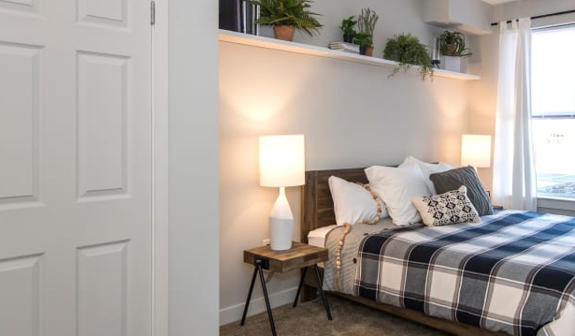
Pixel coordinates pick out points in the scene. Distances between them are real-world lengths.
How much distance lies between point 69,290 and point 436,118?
393 cm

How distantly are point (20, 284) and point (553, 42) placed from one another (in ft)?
16.1

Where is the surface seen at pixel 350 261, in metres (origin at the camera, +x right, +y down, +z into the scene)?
(0.44, 0.64, 3.46)

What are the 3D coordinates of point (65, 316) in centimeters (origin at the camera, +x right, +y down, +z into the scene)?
(-83, 57, 210)

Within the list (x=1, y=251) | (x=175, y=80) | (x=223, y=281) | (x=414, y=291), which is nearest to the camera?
(x=1, y=251)

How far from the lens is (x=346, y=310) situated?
3.63 metres

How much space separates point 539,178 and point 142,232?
13.8 ft

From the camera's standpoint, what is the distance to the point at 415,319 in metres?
3.07

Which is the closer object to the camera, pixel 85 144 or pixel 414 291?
pixel 85 144

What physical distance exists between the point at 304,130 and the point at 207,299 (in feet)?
5.90

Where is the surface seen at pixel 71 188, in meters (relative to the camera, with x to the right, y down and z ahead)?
(-0.81, 0.08, 2.09)

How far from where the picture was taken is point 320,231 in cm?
376

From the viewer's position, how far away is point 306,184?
3911 millimetres

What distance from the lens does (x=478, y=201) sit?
162 inches

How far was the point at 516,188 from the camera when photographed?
4984 mm

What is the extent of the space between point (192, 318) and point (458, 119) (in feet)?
12.9

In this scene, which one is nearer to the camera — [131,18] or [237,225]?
[131,18]

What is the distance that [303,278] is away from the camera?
3829 mm

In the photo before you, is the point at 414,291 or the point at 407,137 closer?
the point at 414,291

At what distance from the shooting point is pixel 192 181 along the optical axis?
2414 millimetres

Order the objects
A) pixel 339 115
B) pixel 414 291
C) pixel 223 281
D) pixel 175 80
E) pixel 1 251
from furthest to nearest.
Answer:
pixel 339 115
pixel 223 281
pixel 414 291
pixel 175 80
pixel 1 251

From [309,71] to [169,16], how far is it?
1792 millimetres

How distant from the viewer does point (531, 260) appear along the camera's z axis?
265 centimetres
